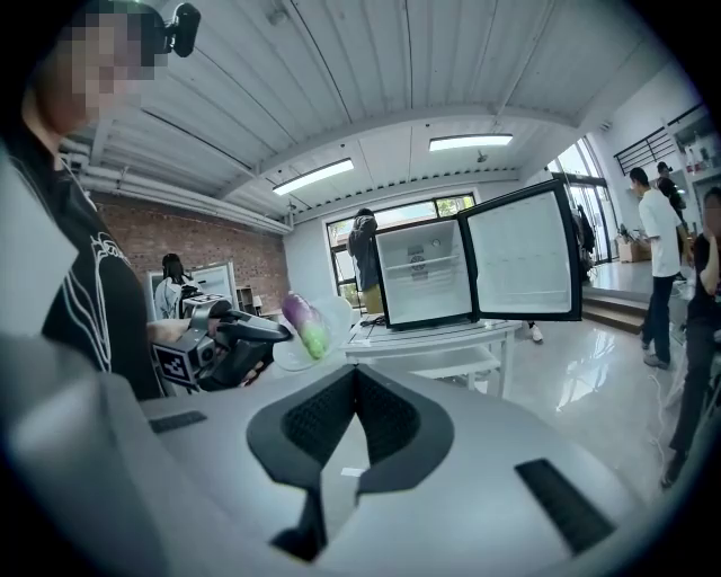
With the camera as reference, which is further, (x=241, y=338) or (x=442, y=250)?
(x=442, y=250)

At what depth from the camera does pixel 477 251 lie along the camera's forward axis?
0.612 meters

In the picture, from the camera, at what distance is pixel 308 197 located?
3.340m

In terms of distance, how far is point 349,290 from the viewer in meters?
4.020

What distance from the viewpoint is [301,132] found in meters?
1.614

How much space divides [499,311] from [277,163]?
8.998 feet

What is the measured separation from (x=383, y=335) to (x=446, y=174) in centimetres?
393.0

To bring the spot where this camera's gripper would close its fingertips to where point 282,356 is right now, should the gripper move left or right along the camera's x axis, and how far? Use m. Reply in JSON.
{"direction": "left", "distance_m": 0.094}

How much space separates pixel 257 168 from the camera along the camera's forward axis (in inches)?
76.24

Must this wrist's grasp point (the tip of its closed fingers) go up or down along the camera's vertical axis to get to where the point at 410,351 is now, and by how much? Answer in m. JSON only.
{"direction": "down", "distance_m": 0.219}

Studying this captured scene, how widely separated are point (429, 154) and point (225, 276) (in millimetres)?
3554

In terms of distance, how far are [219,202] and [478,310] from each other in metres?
3.280

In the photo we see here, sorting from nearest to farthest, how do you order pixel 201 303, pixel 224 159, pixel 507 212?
1. pixel 201 303
2. pixel 507 212
3. pixel 224 159

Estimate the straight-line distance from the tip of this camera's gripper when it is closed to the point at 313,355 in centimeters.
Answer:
7.6

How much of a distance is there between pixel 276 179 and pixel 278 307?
263.1 cm

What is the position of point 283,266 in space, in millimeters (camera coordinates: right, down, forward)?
(-1898, -491, 4072)

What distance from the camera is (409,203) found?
3667mm

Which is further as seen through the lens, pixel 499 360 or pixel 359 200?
pixel 359 200

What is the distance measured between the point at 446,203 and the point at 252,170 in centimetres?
390.1

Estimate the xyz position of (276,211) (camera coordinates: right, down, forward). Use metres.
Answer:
(-1.924, -1.752, 3.585)

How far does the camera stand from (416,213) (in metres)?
3.679

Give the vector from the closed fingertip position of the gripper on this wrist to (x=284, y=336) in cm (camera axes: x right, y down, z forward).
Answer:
(-10.5, 2.3, 13.3)

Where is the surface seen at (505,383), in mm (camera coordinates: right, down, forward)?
(669, 446, 570)

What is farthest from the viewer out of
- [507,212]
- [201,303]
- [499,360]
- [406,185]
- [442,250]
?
[406,185]

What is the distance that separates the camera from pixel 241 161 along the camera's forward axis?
1.784 m

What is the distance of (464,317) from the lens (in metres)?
0.717
